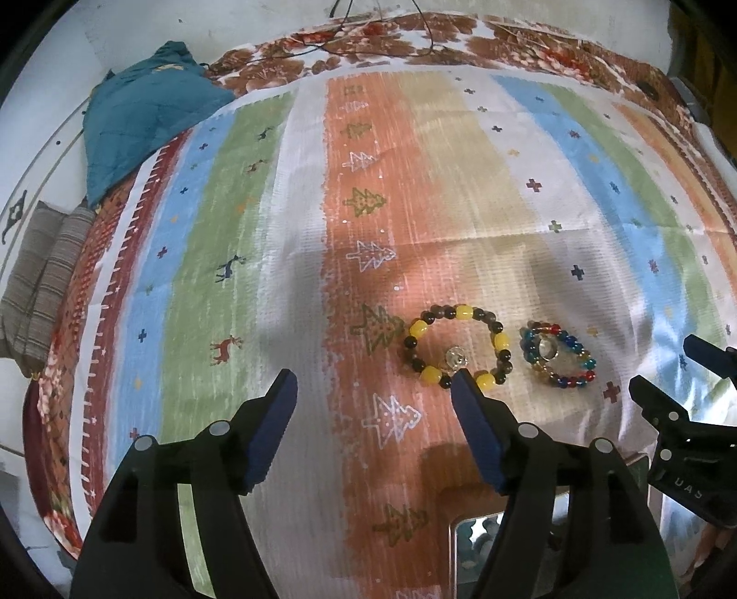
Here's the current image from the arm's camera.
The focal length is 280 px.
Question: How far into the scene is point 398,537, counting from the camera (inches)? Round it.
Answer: Roughly 6 inches from the viewpoint.

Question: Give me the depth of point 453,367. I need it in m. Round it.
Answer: Approximately 0.20 meters.

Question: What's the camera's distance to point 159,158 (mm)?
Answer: I'd estimate 380 millimeters.

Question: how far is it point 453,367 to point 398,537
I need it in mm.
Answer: Around 135 millimeters, point to point.

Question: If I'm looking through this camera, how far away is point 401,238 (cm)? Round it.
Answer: Somewhere near 25 centimeters.

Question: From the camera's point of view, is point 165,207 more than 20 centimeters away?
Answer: Yes.

